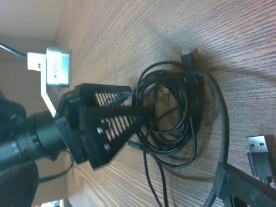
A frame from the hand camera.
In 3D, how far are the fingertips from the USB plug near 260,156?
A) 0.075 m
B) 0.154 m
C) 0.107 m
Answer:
C
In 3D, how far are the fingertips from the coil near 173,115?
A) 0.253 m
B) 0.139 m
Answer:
B
